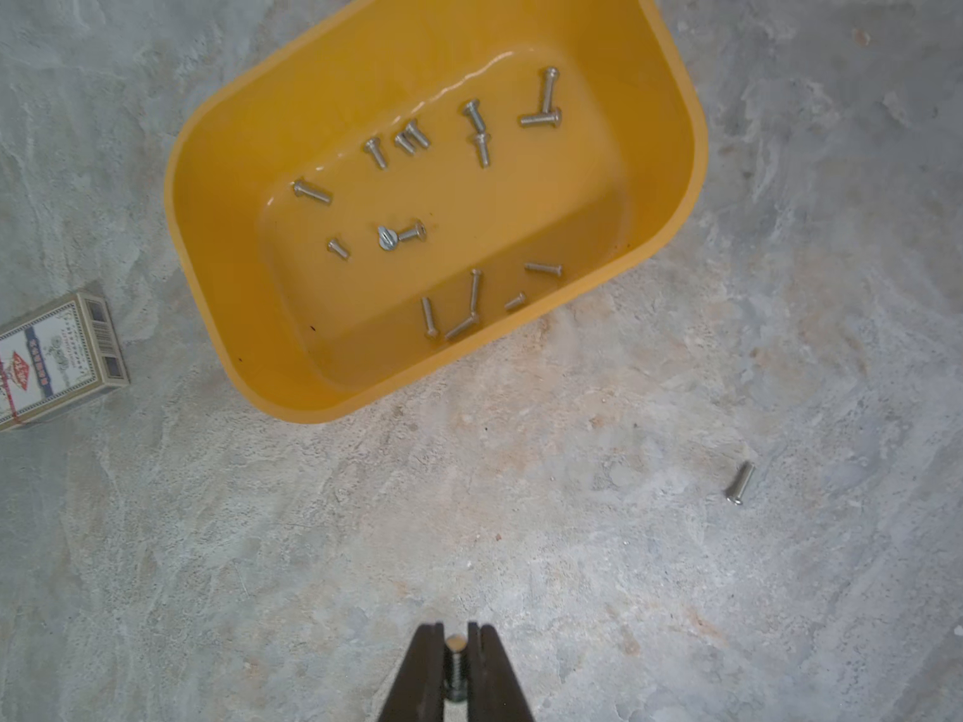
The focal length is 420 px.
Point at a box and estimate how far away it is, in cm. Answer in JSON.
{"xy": [211, 152], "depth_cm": 22.1}
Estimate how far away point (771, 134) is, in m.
0.231
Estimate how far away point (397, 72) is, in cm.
23.2
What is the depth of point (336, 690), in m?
0.265
